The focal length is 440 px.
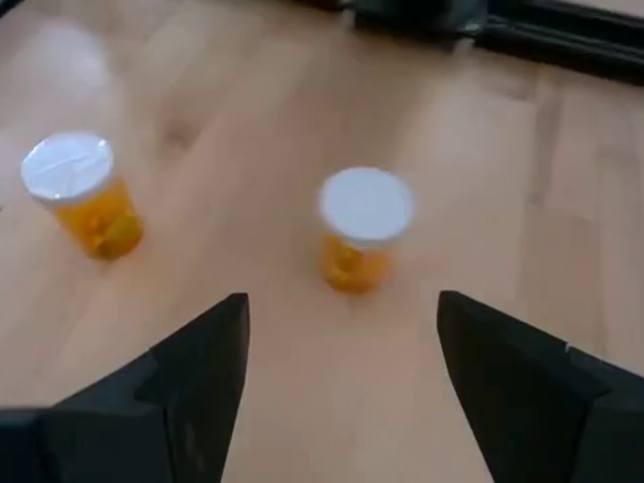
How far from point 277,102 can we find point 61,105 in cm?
16.5

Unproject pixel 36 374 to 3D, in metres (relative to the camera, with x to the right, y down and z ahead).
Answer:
(-0.150, 0.070, 0.222)

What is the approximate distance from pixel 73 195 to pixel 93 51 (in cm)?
21.6

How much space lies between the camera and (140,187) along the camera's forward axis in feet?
0.948

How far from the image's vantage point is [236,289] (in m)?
0.254

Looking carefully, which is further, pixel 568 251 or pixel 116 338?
pixel 568 251

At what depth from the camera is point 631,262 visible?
27.9 cm

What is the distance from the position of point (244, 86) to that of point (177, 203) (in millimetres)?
121

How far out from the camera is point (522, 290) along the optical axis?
26.5cm

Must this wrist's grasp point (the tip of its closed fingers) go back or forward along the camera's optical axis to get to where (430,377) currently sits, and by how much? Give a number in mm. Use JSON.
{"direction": "forward", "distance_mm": 125}

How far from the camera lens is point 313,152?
313mm

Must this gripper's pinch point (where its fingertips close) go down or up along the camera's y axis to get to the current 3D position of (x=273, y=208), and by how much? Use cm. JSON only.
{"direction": "up", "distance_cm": 4.0}

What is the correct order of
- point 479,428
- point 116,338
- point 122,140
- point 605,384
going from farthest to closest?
point 122,140 → point 116,338 → point 479,428 → point 605,384

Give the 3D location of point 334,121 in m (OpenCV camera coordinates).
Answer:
(0.009, -0.091, 0.330)

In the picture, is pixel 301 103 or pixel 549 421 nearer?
pixel 549 421

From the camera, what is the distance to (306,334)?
0.243 m

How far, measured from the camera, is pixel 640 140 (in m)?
0.338

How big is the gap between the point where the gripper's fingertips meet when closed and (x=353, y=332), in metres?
0.139

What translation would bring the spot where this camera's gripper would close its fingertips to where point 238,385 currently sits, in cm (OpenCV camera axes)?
(-2.6, 1.2, -1.7)

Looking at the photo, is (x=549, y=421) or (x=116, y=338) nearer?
(x=549, y=421)

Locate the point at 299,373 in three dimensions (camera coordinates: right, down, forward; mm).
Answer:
(-12, 70, 231)

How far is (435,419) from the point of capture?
0.223m

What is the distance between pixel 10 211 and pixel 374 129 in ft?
0.838

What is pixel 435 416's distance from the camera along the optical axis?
0.733 feet

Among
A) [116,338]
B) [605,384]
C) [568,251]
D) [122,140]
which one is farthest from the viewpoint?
[122,140]

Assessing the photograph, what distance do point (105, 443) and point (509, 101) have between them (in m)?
0.379

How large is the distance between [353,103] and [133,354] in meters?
0.237
